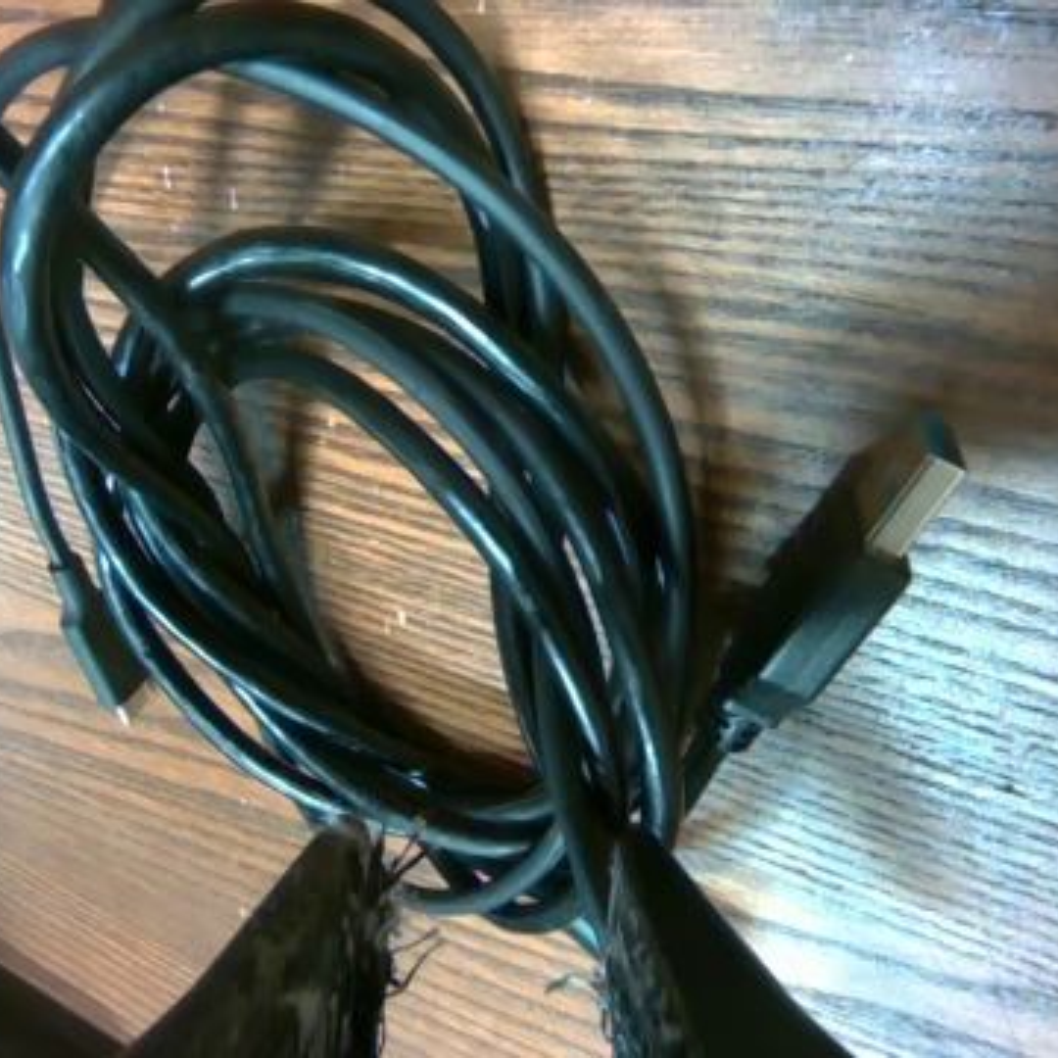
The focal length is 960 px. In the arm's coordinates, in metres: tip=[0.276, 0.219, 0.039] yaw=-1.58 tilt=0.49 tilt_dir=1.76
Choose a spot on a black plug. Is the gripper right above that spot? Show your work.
Black plug: at (836, 583)
Where the gripper would land: (602, 732)
Offset right in the picture ≈ 0.021 m
Offset up in the picture ≈ 0.020 m
Picture right, in the arm's axes = (cos(yaw), sin(yaw)) = (cos(-1.58), sin(-1.58)) = (-0.009, -1.000)
Picture up, in the arm's axes = (-sin(yaw), cos(yaw)) = (1.000, -0.009)
Move = offset right * picture right + offset up * picture up = 0.021 * (-0.009, -1.000) + 0.020 * (1.000, -0.009) = (0.020, -0.021) m
New position = tip + move = (0.276, 0.219) + (0.020, -0.021) = (0.296, 0.198) m
Length of the move = sqrt(0.020^2 + (-0.021)^2) = 0.029 m
Lined up (within 0.02 m)? 0.029 >= 0.02, so no
